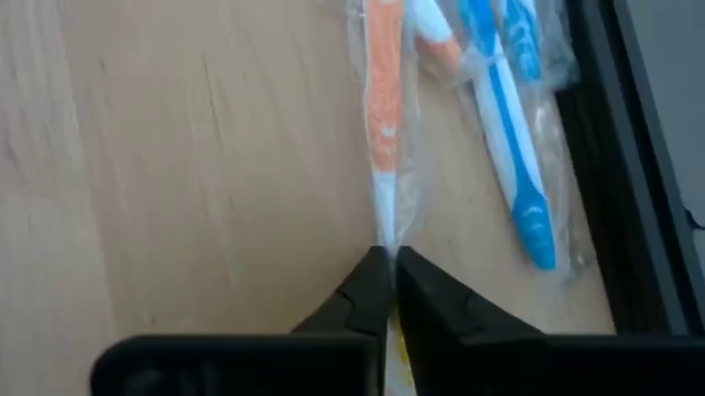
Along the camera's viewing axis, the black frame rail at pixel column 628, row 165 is 113 mm out.
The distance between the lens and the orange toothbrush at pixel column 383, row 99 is 106 mm.
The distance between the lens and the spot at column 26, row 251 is 84 mm.
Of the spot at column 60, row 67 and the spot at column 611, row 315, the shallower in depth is the spot at column 60, row 67.
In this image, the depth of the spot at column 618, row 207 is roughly 117 mm.
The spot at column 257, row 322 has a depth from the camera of 95 mm.
